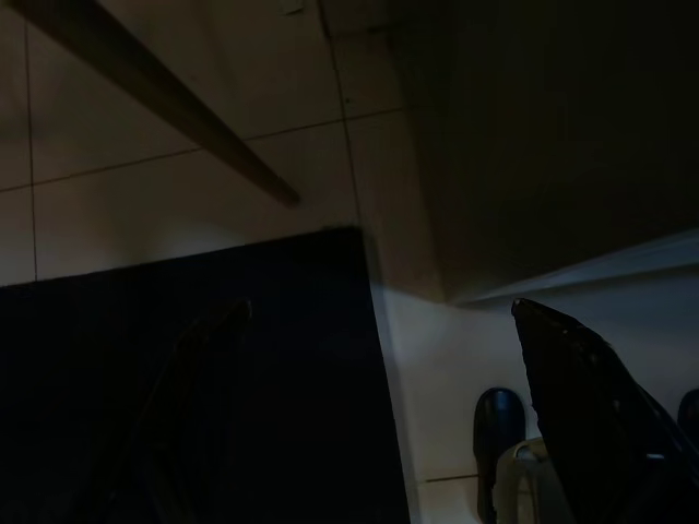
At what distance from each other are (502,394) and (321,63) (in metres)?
0.58

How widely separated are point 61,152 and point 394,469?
2.552ft

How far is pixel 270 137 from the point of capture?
71.5cm

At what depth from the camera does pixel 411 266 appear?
663mm

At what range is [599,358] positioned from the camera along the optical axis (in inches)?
3.04

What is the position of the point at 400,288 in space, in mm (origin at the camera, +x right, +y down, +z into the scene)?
(77, 40, 661)

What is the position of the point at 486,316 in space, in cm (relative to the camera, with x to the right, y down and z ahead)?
(20.1, 7.9, 64.2)

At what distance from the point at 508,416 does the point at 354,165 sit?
43.3 centimetres

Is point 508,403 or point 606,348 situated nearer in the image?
point 606,348

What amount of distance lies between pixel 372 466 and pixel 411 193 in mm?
412

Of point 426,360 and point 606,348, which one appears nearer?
point 606,348

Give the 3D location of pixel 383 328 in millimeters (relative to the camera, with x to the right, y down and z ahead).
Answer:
(52, 99, 657)

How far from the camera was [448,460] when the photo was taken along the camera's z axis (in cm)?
63.0

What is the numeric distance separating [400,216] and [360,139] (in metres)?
0.14

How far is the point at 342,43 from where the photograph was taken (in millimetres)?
717

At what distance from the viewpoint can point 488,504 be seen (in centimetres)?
59.6

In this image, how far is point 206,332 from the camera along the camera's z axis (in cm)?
8.7

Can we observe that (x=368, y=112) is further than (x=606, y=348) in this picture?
Yes

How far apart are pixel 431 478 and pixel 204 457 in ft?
2.09

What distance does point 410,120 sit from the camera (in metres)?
0.69

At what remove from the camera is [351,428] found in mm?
646
